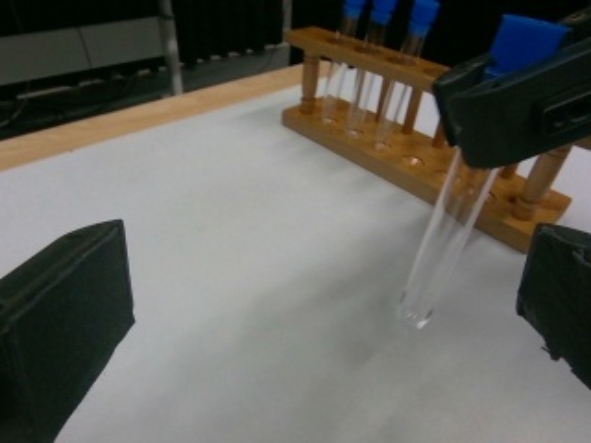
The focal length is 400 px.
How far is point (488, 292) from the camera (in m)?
0.235
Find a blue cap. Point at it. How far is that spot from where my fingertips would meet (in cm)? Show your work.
Where the fingertips would meet: pixel (320, 248), depth ≈ 11.4 cm
Blue cap: pixel (529, 37), depth ≈ 10.7 cm
Forward = object depth - fingertip depth = 10.7 - 11.4 = -0.7 cm
Right of the fingertips ≈ 5.6 cm
Down from the fingertips ≈ -5.7 cm
Distance = √(forward² + right² + down²) = √((-0.7)² + 5.6² + (-5.7)²) = 8.0 cm
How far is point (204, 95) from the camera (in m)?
0.489
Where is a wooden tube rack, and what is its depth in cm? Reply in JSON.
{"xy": [409, 163], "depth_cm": 32.0}
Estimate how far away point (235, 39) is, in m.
2.364
